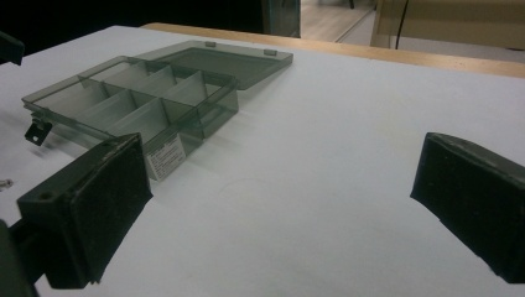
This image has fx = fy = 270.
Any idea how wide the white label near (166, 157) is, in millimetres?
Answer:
Looks like 33 mm.
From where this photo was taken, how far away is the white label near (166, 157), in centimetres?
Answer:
It's about 23.1 cm away.
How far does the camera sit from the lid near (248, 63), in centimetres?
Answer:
Estimated at 40.8 cm.
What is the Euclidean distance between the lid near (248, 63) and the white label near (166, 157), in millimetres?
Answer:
About 232 mm, straight-line.
